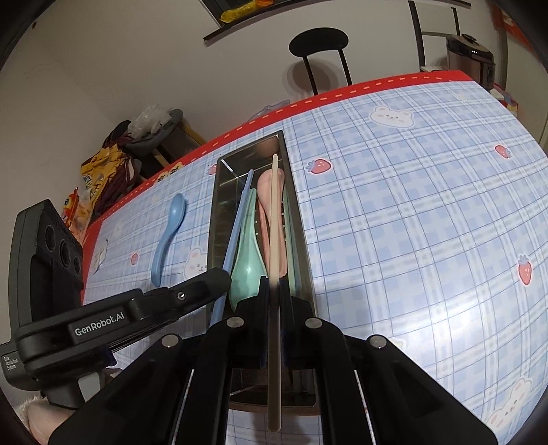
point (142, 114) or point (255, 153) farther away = point (142, 114)
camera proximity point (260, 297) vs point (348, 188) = point (260, 297)
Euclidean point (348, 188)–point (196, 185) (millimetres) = 247
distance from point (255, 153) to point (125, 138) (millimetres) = 914
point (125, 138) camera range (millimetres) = 766
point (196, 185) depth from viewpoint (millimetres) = 339
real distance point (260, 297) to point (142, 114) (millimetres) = 1063
